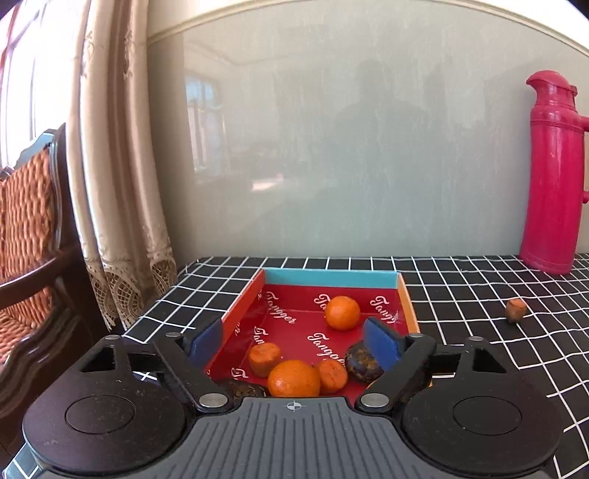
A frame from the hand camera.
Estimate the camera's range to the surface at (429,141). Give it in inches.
Approx. 16.5 in
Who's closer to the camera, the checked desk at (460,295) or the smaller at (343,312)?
The smaller
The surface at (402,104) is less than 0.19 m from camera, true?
No
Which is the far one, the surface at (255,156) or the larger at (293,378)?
The surface at (255,156)
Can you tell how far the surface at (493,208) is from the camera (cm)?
Approx. 42.9 cm
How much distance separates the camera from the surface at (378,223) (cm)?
Approx. 49.2 cm
